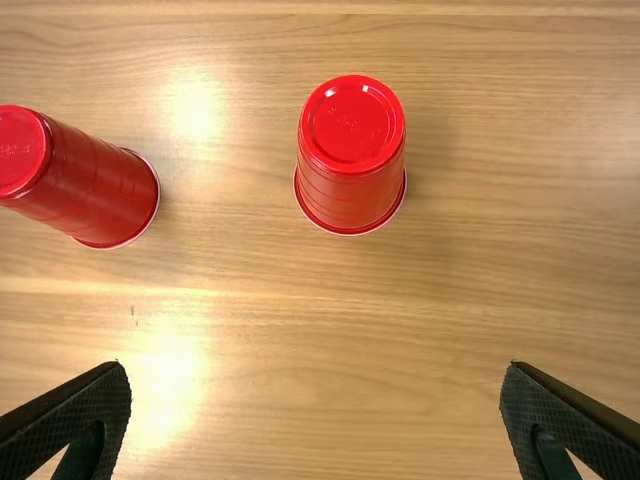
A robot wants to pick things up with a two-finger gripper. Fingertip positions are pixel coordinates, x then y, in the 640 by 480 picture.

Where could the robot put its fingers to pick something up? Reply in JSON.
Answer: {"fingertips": [[287, 154], [415, 161]]}

